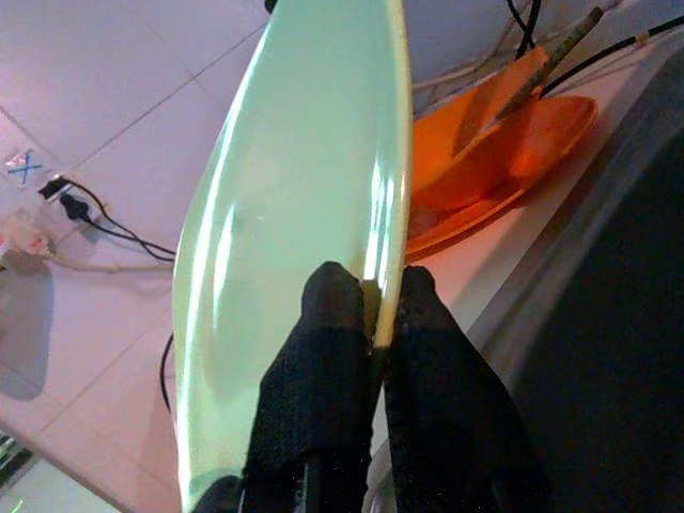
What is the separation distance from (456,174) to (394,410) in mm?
265

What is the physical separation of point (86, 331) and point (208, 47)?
0.555 meters

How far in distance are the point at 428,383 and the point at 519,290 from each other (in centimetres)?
20.7

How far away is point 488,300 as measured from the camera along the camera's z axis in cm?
26.3

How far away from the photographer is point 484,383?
64 mm

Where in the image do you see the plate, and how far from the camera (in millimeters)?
[298, 193], 167 millimeters

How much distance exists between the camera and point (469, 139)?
1.350 ft

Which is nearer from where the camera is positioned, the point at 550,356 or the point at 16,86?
the point at 550,356

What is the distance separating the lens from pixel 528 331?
0.223 meters

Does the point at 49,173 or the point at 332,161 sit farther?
the point at 49,173

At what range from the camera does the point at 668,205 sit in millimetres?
257

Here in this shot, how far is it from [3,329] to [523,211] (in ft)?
2.502

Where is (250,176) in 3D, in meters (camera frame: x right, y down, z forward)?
(-0.043, -0.035, 0.203)

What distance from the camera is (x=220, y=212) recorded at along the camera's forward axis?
0.218 meters

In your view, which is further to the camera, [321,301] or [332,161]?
[332,161]

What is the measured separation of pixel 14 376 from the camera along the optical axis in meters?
0.674

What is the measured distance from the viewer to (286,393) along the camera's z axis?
0.206 ft

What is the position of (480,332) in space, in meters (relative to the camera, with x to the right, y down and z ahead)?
(0.078, 0.046, 0.243)
